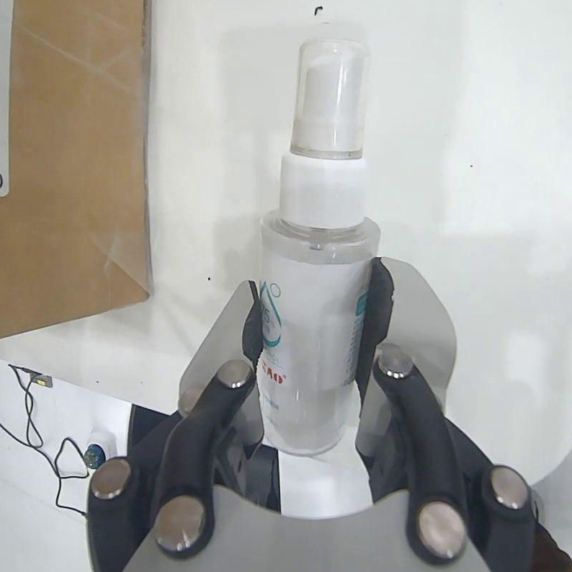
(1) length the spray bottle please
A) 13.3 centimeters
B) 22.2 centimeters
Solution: A)
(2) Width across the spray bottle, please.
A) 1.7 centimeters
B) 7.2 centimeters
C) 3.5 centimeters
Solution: C)
